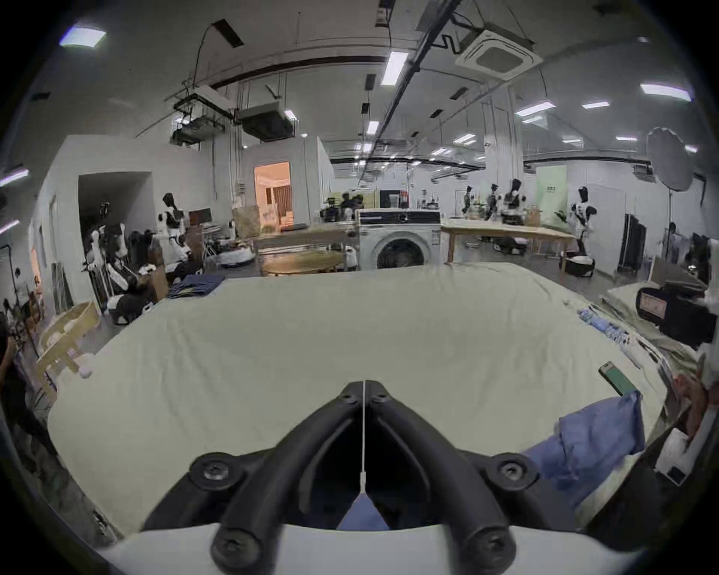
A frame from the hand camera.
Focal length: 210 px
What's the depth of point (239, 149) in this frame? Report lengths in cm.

About 462.5 centimetres.

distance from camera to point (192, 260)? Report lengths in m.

About 2.818 metres from the camera.

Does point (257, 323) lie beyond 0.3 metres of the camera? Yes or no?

yes

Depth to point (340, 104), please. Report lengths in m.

It's 5.937 metres away.

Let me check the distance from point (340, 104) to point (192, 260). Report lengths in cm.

735.2 centimetres

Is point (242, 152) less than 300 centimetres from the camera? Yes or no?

no

